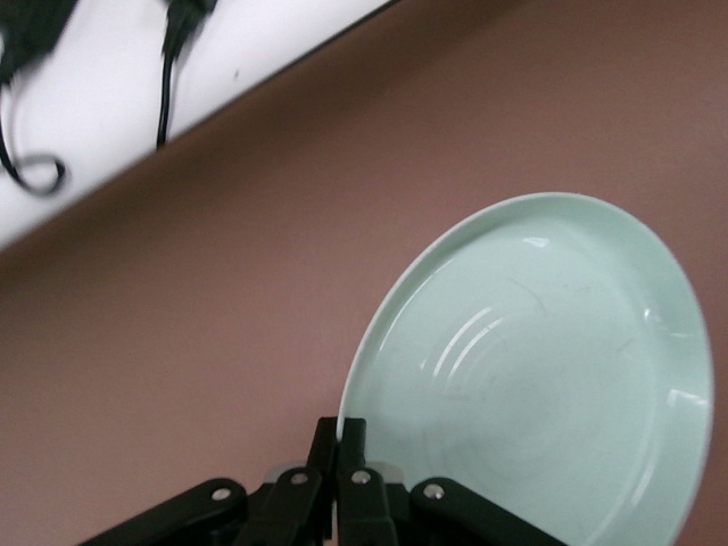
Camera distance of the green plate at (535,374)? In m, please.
~0.173 meters.
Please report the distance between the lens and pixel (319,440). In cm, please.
~14.2 centimeters.
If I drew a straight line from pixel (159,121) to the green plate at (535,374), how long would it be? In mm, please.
~337 millimeters.
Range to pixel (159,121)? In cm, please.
~35.2 centimeters.
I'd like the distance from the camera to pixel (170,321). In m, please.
~0.318 meters.
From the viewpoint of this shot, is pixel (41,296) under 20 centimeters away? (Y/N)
N.
